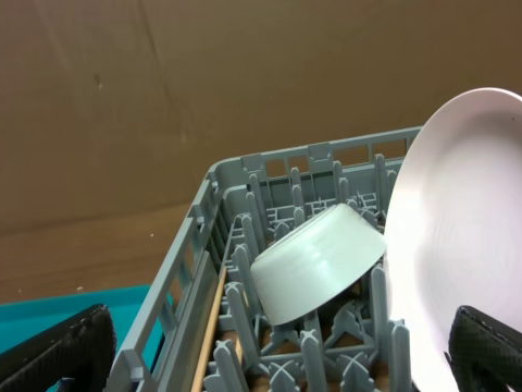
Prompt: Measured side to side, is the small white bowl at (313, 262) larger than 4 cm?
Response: Yes.

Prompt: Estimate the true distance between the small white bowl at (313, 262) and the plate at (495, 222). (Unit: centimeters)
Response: 11.4 cm.

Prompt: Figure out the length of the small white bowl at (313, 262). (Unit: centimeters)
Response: 9.8 cm.

